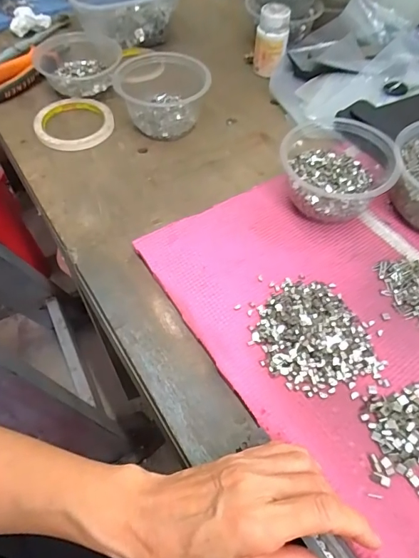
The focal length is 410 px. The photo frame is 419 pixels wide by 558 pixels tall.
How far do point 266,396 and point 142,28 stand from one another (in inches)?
22.11

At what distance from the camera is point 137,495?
0.850ft

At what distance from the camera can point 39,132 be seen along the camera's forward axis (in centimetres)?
50.1

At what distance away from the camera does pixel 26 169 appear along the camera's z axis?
48.4cm

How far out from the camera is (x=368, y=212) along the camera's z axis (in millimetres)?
442

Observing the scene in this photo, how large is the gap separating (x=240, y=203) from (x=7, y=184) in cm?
114.9

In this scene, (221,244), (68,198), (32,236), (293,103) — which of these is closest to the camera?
(221,244)

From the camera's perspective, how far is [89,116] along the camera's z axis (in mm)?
537

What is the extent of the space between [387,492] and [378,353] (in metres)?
0.108

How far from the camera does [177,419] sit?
33.2 cm

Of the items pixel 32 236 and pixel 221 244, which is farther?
pixel 32 236

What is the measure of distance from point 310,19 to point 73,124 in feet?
1.246

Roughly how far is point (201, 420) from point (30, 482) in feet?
0.422

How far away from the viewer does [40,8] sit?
685 millimetres

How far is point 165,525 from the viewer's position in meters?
0.240

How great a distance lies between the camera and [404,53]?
602mm

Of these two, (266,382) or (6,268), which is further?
(6,268)

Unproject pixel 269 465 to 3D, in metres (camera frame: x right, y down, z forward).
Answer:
(0.038, 0.118, 0.263)

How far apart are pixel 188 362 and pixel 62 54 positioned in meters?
0.503

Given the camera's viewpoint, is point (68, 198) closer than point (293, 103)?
Yes

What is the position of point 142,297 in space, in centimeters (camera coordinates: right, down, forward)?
(-6.4, 1.8, 39.5)

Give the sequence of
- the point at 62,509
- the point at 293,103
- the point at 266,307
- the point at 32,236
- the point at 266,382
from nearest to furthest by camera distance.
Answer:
the point at 62,509
the point at 266,382
the point at 266,307
the point at 293,103
the point at 32,236

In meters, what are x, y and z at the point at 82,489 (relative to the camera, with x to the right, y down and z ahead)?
(-0.081, 0.133, 0.262)
